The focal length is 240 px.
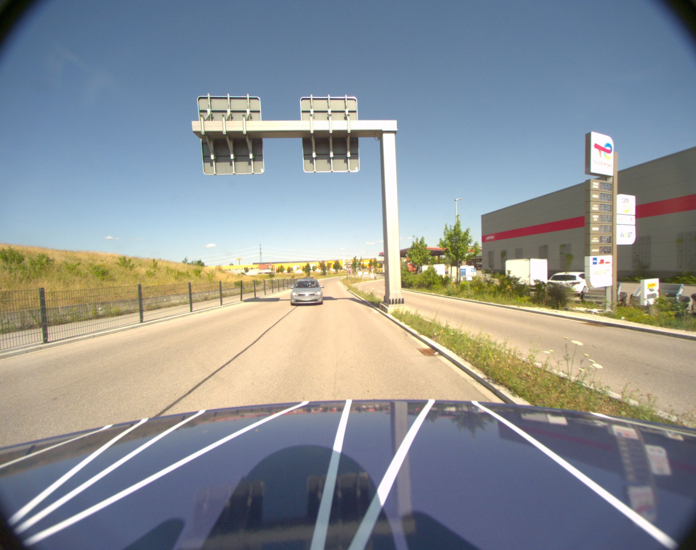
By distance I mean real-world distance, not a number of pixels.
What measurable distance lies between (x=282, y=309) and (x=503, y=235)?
105 feet

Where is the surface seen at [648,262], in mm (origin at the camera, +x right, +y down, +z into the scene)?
(22548, -1156, 18393)

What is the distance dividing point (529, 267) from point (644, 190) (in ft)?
38.5

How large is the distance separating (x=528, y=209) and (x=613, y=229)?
23.6 m

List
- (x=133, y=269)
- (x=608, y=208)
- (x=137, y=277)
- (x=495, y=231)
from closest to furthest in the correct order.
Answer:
(x=608, y=208), (x=137, y=277), (x=133, y=269), (x=495, y=231)

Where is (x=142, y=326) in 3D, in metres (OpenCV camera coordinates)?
(-7.13, 1.69, 8.44)

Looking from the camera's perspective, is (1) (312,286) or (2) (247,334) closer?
(2) (247,334)

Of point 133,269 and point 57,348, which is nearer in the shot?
point 57,348

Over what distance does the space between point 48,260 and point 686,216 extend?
44.1 m

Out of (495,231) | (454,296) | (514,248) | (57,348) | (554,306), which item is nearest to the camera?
(57,348)

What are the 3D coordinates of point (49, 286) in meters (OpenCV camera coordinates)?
(-15.82, 0.45, 12.89)

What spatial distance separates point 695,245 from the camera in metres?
16.1

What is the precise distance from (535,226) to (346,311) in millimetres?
27751

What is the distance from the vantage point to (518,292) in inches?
471

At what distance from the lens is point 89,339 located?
6893 mm

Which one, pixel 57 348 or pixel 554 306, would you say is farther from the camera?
pixel 554 306

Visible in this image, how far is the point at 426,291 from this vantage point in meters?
19.1

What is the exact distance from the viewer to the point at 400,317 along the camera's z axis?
8906mm

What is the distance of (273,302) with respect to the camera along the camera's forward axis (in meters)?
16.4

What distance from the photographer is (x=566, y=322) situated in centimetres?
754

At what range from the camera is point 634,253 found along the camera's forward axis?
1922cm

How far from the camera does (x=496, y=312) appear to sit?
9851 mm

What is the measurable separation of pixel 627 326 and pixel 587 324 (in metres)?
1.00
